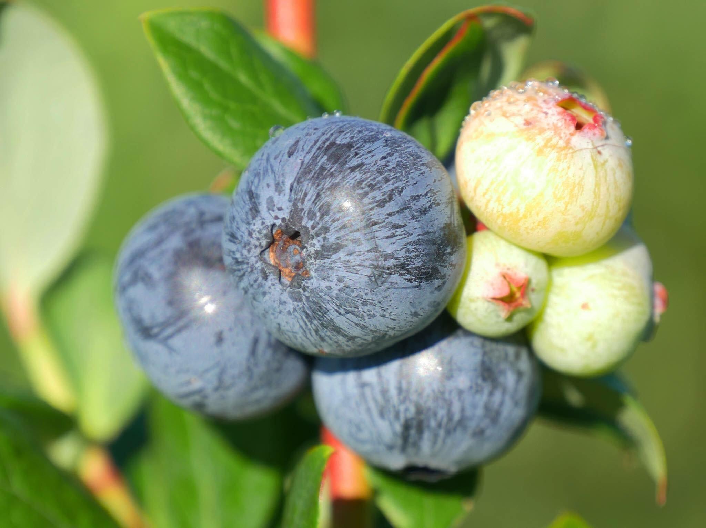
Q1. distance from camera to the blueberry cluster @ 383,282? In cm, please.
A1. 6.5

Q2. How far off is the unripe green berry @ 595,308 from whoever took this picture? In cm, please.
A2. 7.1

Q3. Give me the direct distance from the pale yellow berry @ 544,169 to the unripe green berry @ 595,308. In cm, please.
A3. 1.1

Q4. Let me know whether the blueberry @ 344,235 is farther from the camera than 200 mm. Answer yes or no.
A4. no

